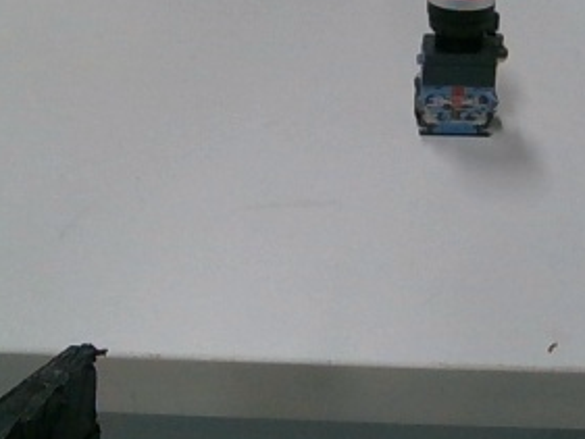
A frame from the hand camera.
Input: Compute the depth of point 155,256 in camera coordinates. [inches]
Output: about 12.0 in
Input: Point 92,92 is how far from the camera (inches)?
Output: about 17.0 in
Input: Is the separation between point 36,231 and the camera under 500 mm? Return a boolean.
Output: true
